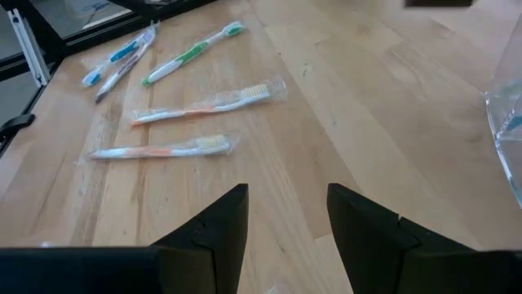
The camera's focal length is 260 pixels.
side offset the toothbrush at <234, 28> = Left by 6 cm
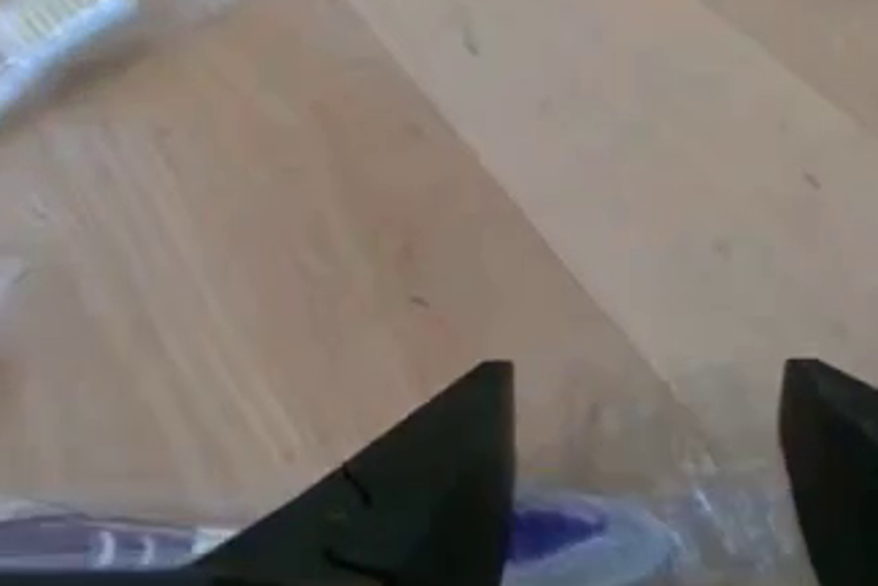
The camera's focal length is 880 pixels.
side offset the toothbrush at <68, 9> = Left by 12 cm
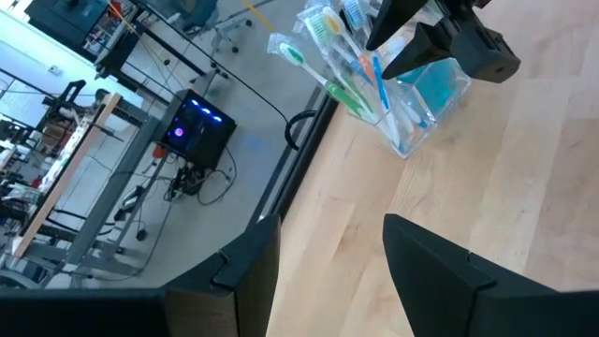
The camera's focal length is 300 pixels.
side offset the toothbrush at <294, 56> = Left by 2 cm
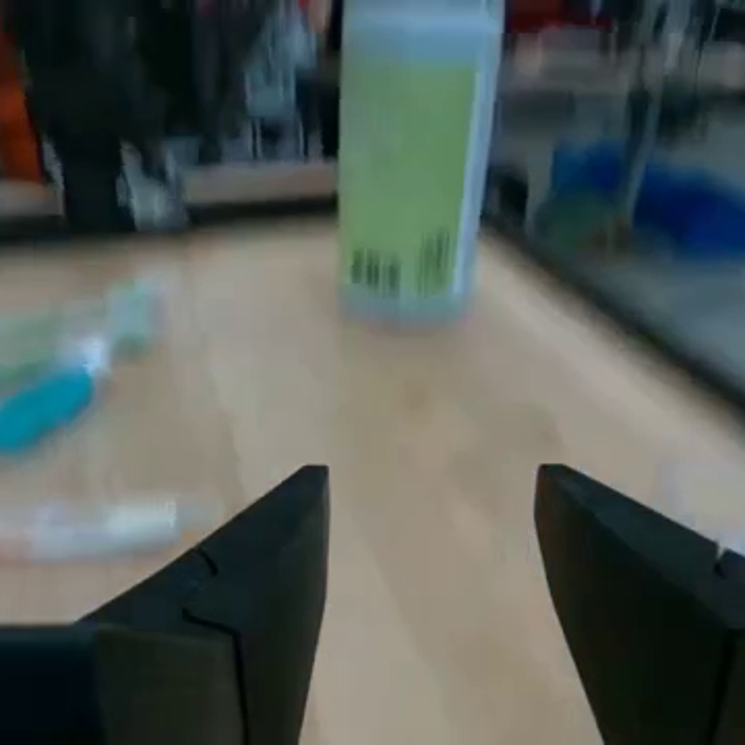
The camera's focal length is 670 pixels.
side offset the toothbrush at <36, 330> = Left by 25 cm
